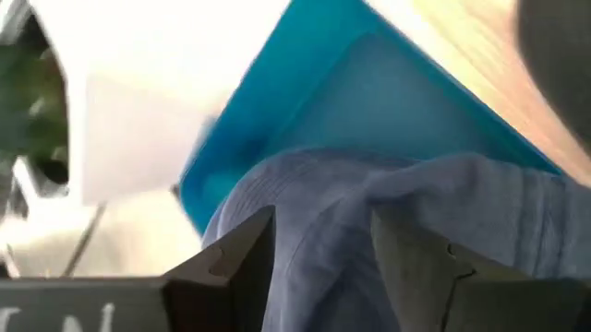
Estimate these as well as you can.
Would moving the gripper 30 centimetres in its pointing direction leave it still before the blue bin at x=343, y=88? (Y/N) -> N
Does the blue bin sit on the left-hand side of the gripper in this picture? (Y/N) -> N
